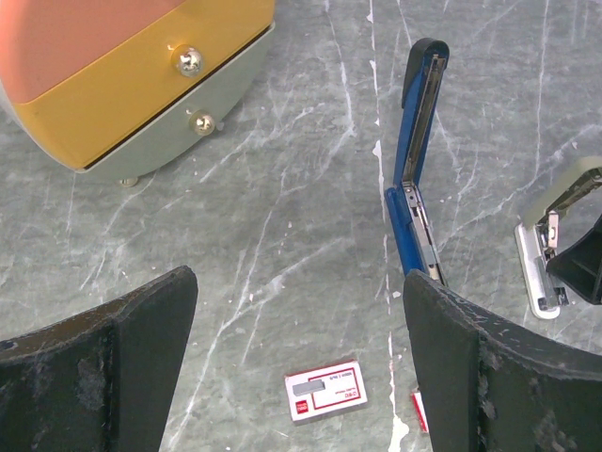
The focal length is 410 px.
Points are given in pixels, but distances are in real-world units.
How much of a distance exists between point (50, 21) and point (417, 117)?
0.281 meters

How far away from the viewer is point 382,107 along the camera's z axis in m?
0.481

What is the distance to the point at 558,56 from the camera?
0.546 metres

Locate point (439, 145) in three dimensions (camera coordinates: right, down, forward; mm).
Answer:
(164, -95, 474)

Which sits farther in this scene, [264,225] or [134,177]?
[264,225]

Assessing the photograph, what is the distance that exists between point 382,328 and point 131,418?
0.326 m

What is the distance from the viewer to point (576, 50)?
1.820ft

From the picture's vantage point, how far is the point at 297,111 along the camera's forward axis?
464 millimetres

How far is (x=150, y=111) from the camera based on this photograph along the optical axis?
323mm

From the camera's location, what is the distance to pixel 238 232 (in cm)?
41.1

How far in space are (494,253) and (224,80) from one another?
332 millimetres

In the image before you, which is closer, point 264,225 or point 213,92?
point 213,92

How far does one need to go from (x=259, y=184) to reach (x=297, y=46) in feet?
0.622

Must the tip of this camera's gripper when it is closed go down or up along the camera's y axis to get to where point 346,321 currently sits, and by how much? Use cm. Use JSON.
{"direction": "down", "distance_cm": 7.5}

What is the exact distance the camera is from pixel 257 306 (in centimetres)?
38.9

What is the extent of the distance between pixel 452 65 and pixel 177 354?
0.516 metres

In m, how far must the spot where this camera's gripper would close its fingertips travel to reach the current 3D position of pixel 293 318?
0.250

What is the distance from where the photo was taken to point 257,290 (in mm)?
394

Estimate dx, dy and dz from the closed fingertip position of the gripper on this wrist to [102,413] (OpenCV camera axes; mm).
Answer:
(-40, 21, -64)

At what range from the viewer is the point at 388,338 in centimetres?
39.4

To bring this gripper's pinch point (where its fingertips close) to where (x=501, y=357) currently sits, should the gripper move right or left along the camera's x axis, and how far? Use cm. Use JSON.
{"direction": "right", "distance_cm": 3.7}

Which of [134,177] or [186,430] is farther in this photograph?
[134,177]

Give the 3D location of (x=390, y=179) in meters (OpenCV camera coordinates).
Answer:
(0.101, -0.052, 0.451)

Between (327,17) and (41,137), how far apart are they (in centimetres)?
38.3

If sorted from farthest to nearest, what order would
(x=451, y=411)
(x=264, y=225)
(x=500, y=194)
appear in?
(x=500, y=194) → (x=264, y=225) → (x=451, y=411)

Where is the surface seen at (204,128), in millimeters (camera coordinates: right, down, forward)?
(-89, -90, 378)

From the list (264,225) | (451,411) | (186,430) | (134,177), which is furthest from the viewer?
(264,225)
